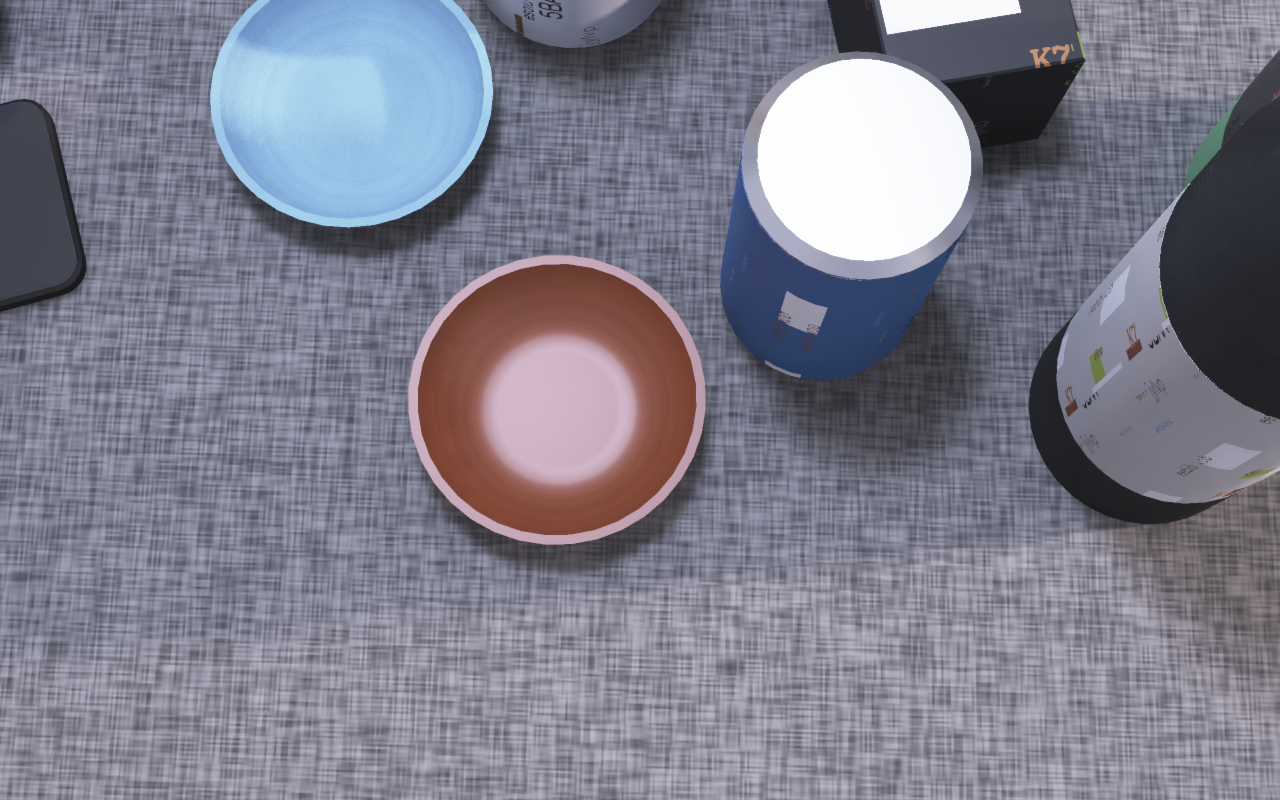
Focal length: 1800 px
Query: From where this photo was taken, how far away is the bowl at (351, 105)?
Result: About 61.6 cm
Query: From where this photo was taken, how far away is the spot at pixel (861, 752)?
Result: About 57.1 cm
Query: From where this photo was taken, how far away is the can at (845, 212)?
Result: About 48.4 cm
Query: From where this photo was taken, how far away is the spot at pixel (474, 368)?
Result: About 59.3 cm
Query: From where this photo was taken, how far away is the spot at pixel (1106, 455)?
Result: About 53.9 cm
